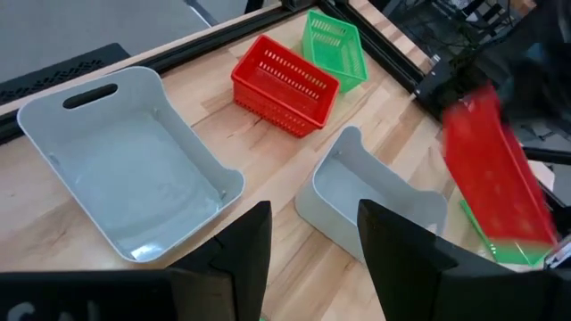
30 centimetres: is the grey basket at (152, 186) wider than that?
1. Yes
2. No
2.
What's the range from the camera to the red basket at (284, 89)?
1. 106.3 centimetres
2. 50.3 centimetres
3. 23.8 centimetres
2.
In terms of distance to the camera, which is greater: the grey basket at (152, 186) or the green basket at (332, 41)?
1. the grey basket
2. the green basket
2.
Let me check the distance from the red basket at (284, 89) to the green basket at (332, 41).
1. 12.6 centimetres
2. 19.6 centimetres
2.
